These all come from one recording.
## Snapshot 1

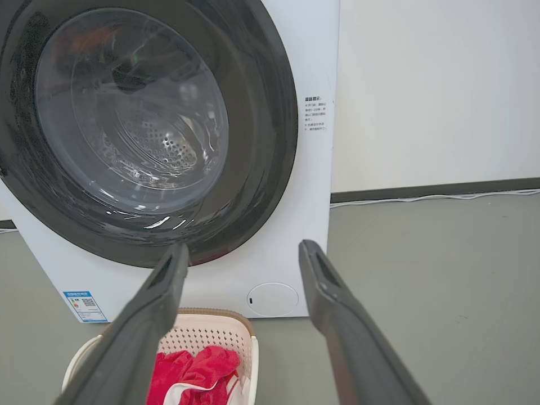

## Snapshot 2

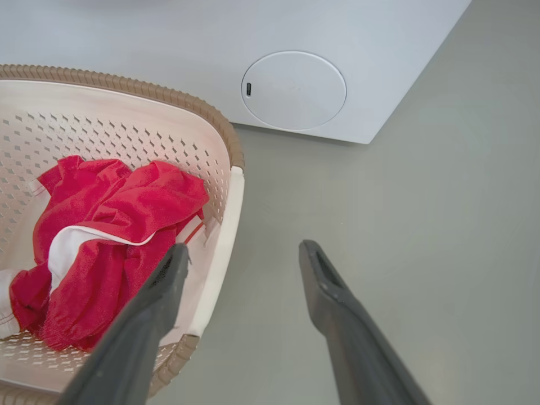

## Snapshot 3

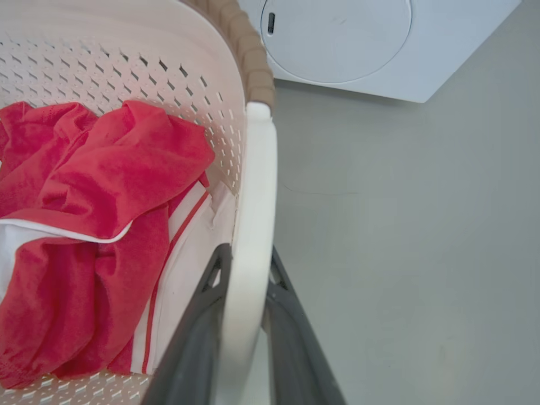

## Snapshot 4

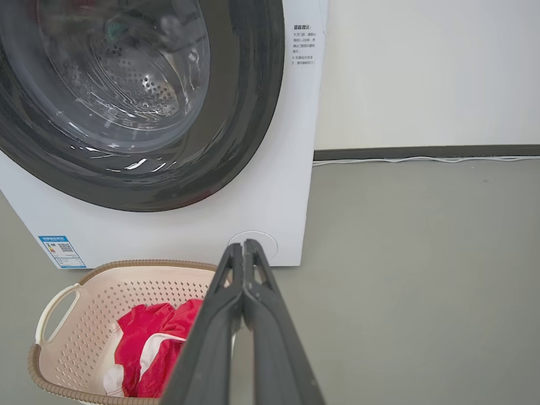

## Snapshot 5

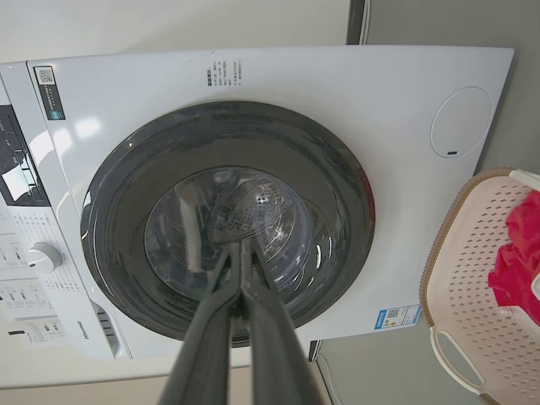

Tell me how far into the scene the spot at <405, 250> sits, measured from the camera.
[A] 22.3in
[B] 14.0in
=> A
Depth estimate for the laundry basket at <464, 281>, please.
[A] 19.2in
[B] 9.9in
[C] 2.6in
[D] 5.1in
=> A
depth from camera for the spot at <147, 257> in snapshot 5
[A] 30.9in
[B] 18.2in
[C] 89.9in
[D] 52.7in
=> B
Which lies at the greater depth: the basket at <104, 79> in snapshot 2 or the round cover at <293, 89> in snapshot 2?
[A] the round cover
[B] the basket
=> A
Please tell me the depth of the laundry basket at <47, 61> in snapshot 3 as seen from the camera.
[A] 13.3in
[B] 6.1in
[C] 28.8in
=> B
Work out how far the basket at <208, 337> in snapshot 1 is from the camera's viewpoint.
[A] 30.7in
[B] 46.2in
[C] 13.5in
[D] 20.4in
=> D
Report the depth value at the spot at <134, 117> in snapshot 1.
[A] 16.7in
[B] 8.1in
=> A
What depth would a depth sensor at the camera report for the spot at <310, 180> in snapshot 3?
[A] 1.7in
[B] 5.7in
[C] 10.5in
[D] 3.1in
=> C
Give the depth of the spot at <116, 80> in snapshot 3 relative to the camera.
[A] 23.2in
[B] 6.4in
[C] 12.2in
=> B
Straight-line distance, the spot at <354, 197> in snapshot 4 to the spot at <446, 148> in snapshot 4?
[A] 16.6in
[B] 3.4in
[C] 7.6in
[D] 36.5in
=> A
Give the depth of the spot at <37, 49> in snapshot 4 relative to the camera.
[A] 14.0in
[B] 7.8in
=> A
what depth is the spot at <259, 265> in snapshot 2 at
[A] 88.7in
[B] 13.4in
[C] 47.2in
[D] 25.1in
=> B
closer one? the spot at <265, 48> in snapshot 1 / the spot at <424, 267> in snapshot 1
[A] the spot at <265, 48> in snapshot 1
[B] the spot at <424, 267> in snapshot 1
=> A
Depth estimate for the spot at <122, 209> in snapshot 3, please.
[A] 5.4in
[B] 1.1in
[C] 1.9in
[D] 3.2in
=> A
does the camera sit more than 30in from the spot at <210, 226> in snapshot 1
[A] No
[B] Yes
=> A
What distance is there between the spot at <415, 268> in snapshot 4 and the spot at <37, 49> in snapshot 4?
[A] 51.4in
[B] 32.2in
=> B
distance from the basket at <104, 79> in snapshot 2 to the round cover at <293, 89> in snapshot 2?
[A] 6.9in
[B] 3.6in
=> A
